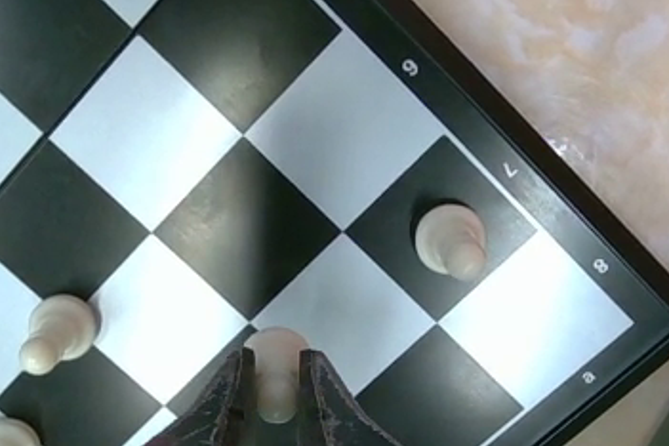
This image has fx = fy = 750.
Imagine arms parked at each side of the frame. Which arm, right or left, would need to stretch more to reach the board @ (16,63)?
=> right
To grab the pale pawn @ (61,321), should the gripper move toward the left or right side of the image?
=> left
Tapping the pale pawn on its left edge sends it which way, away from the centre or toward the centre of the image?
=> toward the centre
